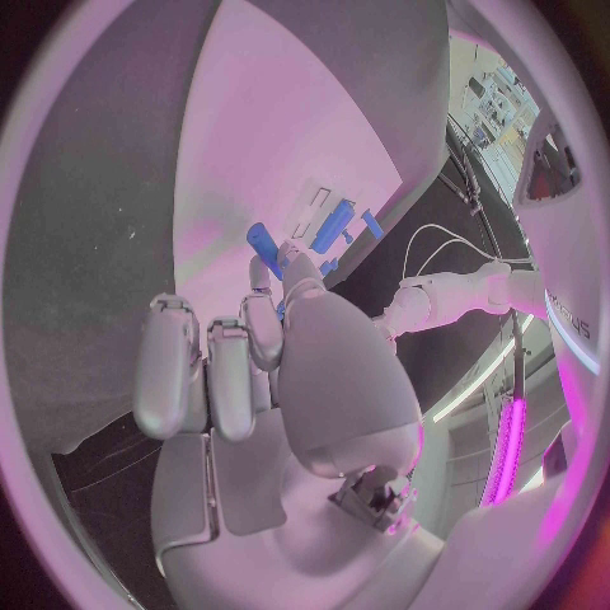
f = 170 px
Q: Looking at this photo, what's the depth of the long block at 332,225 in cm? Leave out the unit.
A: 18.0
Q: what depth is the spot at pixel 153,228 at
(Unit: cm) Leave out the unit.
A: 8.1
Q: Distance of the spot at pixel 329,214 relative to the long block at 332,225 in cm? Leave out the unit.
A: 1.1
